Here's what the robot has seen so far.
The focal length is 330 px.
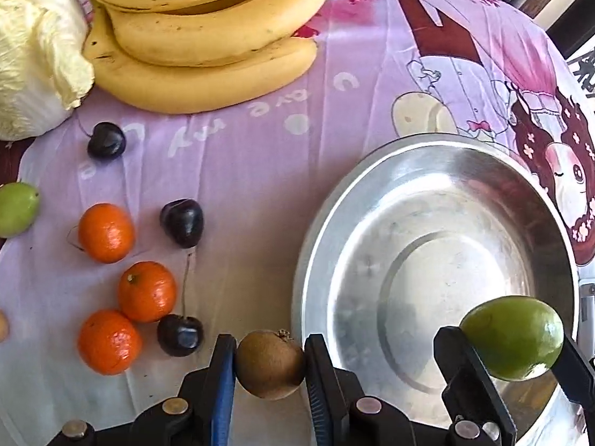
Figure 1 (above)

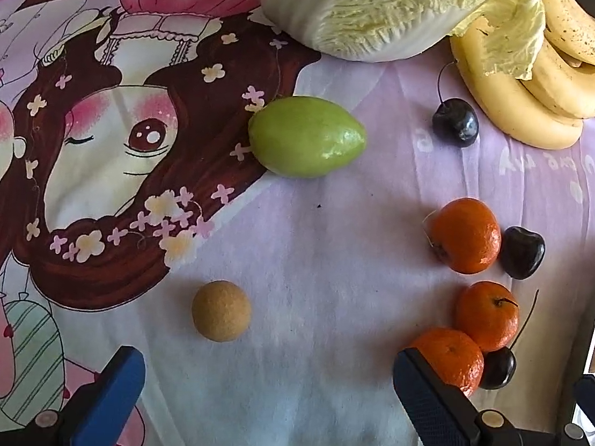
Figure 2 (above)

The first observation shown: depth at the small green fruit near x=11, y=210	6.8 inches
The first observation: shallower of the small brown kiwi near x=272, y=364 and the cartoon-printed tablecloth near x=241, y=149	the small brown kiwi
